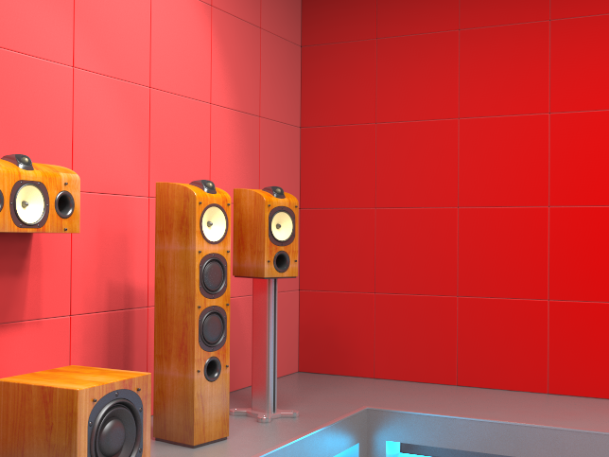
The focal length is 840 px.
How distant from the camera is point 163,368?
11.0 feet

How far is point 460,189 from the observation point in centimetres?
470

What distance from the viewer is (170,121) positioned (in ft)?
13.0

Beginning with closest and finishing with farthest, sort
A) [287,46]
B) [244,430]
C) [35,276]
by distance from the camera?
[35,276] → [244,430] → [287,46]

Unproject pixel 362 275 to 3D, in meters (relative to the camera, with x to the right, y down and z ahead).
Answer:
(0.34, 0.28, 4.96)

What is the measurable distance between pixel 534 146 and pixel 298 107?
145 centimetres

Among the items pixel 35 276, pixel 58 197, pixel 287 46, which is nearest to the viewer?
pixel 58 197

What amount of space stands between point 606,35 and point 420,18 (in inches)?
40.9

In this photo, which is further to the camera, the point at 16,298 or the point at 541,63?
the point at 541,63

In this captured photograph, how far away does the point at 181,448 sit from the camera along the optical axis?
3.27 metres

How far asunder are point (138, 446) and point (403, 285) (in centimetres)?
239

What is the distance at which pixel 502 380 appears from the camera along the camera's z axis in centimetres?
458

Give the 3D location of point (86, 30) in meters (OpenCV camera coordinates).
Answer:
(-0.89, -0.81, 3.45)

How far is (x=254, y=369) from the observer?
3882mm

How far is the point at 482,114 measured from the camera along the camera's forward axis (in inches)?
183

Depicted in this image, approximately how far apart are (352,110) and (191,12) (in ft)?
4.17

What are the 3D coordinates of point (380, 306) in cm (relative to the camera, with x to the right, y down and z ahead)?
(45, 45, 491)

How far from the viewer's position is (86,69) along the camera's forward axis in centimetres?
345

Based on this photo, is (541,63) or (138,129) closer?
(138,129)

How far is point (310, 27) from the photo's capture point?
5140mm

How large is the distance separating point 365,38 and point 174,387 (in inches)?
101

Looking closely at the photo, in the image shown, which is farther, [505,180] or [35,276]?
[505,180]

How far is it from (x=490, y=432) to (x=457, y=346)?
0.94 m
